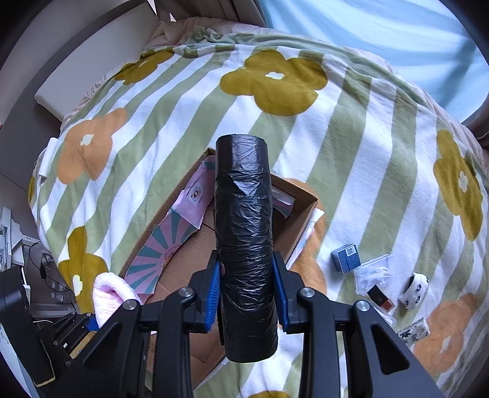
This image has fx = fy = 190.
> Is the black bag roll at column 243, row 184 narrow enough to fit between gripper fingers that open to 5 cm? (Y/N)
Y
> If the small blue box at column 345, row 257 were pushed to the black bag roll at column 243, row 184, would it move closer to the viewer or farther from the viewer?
closer
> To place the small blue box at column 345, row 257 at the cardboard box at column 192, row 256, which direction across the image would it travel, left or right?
left
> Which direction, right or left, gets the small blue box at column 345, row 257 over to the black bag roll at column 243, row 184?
left
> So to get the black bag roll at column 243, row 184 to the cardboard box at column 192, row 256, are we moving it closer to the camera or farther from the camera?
farther
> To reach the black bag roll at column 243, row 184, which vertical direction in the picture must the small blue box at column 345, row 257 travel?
up
